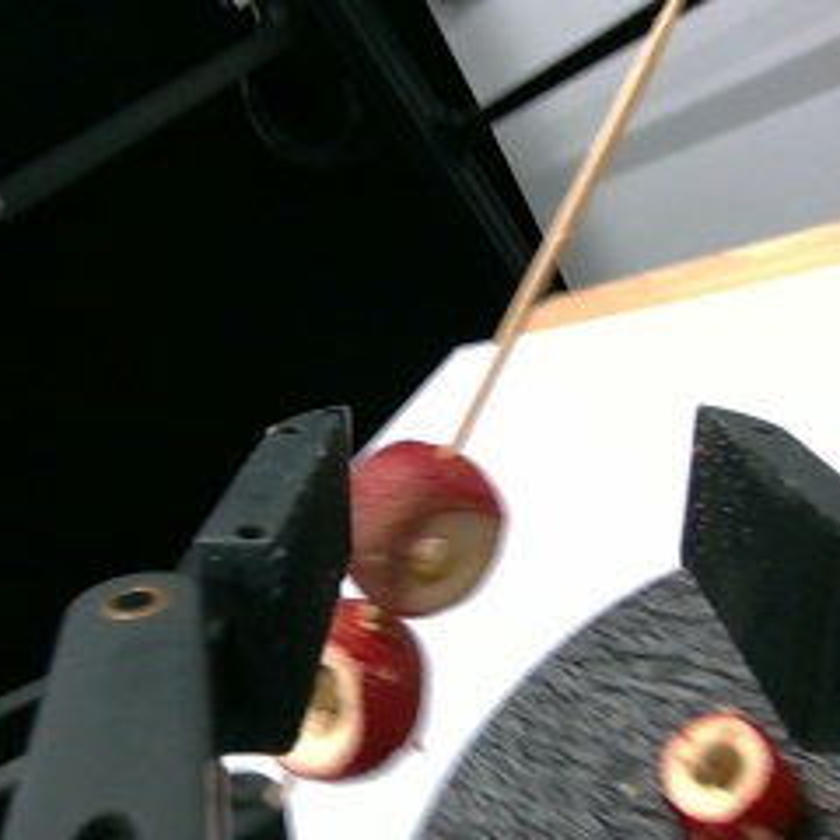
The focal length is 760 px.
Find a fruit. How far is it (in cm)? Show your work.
Location: (372, 673)
Endpoints: (334, 778), (394, 617)
Size in pixels = √((394 − 334)² + (778 − 617)²) = 172 px
True size ≈ 2.8 cm
Depth = focal length × true size ÷ size in pixels = 760 × 2.8 ÷ 172 = 12.4 cm
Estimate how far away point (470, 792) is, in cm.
22.1
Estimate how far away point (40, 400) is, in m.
1.079
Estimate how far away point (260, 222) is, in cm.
130.7
